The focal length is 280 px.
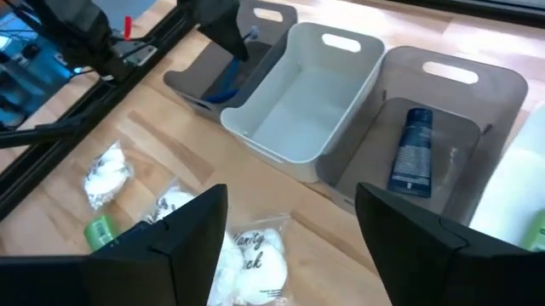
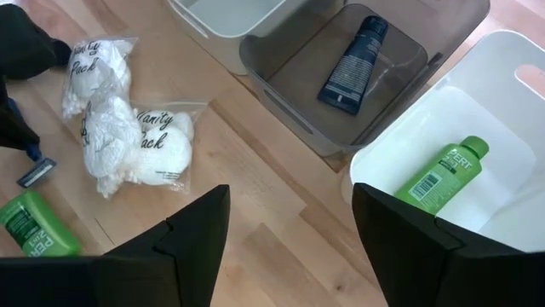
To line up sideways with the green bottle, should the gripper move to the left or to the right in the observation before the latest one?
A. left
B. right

B

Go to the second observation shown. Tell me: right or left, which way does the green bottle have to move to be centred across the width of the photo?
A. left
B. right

A

